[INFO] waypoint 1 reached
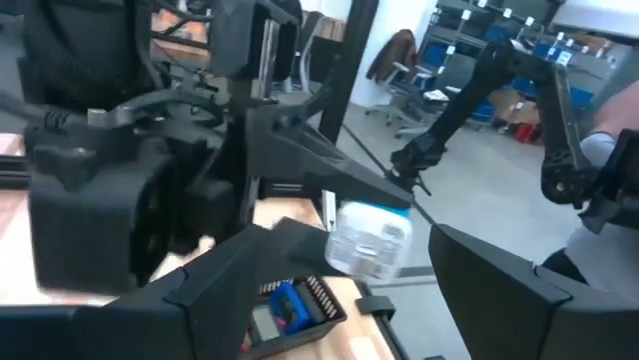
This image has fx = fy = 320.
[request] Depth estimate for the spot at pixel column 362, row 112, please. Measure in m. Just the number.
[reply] 5.06
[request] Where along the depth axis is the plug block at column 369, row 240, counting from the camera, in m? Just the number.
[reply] 0.15
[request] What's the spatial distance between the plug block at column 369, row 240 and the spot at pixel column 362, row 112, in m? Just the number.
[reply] 5.08
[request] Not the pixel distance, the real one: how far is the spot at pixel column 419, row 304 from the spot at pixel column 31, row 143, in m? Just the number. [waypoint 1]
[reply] 2.02
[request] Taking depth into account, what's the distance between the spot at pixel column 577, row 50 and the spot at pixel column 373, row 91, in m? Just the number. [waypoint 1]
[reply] 3.20
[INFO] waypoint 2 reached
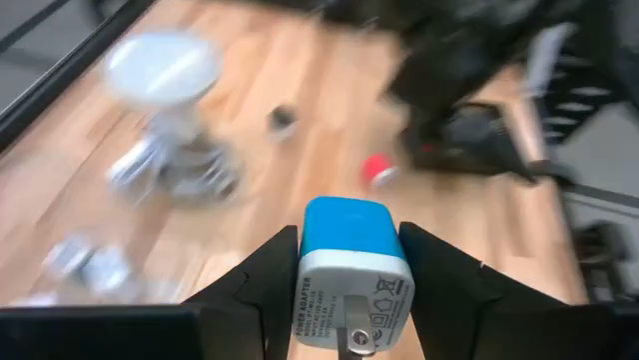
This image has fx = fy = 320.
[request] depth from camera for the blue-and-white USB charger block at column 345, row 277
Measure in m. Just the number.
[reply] 0.08
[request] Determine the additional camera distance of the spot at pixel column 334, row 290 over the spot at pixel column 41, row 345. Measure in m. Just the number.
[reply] 0.05
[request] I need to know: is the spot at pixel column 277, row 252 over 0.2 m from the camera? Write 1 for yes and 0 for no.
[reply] 0
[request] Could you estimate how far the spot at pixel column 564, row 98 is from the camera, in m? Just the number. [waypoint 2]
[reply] 0.73
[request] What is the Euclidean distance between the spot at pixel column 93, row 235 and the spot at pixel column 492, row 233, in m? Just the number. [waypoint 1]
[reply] 3.17
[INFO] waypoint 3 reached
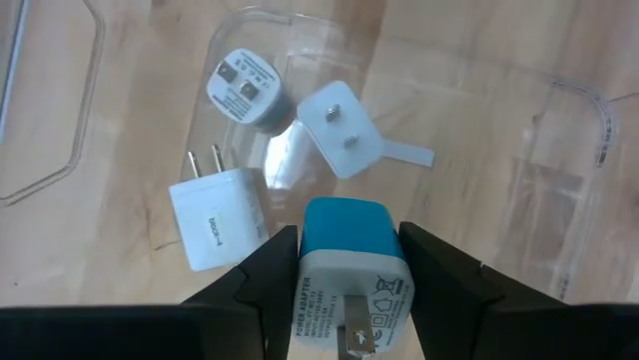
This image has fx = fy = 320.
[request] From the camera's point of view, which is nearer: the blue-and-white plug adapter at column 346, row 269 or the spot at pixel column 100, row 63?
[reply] blue-and-white plug adapter at column 346, row 269
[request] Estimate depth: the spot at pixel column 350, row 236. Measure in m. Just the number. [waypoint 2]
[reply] 0.09
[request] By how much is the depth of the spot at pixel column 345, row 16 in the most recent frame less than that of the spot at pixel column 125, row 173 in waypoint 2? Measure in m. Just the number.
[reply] 0.19
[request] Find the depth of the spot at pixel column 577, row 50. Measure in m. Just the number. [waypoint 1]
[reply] 4.94
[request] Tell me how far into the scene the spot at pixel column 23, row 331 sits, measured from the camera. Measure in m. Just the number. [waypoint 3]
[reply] 0.03
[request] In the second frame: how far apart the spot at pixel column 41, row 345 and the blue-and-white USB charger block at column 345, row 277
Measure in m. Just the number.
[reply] 0.06
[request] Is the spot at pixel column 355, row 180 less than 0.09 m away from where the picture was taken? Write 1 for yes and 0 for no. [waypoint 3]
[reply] 0
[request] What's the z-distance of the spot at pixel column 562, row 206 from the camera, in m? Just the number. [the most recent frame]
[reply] 0.19
